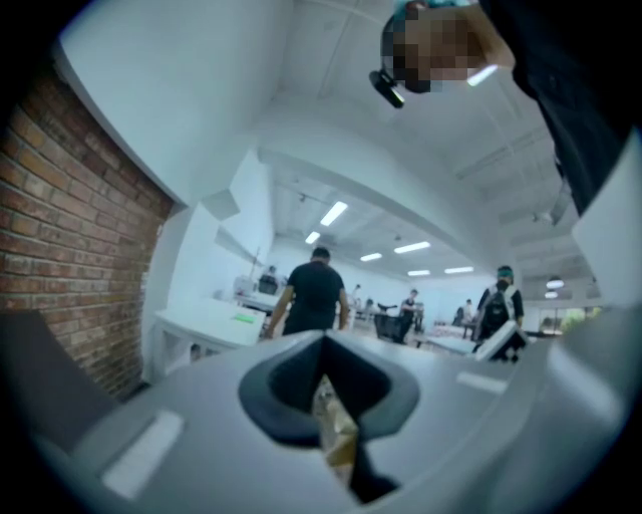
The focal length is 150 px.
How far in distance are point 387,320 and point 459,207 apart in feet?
6.87

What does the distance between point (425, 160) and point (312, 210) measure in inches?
109.54

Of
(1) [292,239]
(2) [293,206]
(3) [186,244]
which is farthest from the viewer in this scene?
(1) [292,239]

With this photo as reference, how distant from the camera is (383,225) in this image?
370.3 centimetres

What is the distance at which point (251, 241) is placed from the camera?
2.51 m

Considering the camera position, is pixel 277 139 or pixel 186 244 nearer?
pixel 186 244

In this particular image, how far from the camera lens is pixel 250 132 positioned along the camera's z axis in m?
1.01

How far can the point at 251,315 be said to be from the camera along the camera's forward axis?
1151mm

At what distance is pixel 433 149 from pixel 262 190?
2.79 meters

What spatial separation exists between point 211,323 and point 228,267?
1.62 meters

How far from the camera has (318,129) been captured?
120.4cm

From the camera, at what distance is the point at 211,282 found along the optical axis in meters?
1.61

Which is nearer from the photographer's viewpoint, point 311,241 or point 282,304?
point 282,304

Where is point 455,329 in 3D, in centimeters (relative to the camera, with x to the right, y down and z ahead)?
(292.4, 158.1, 247.5)

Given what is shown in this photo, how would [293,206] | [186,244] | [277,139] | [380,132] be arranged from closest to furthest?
[186,244], [277,139], [380,132], [293,206]

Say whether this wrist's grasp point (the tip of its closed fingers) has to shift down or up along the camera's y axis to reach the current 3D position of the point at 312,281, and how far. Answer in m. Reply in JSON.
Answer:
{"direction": "down", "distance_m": 0.126}

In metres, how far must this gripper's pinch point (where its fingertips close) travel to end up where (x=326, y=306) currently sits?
1.06

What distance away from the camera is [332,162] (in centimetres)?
120.3

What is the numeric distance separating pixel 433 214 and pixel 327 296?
5.281 feet

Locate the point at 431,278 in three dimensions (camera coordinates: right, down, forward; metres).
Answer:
(4.369, 0.842, 5.228)

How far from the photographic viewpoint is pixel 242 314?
1.11 metres

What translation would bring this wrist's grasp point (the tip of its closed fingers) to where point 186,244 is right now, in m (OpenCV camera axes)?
(-0.850, -0.134, 0.645)

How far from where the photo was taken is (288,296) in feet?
3.74

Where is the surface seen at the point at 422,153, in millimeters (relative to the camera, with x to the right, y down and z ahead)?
(1447, -1498, 1680)

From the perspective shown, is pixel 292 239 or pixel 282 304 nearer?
pixel 282 304

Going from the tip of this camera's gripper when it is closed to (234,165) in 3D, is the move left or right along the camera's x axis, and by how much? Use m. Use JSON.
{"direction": "left", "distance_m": 0.598}

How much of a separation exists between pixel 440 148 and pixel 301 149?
214.3 cm
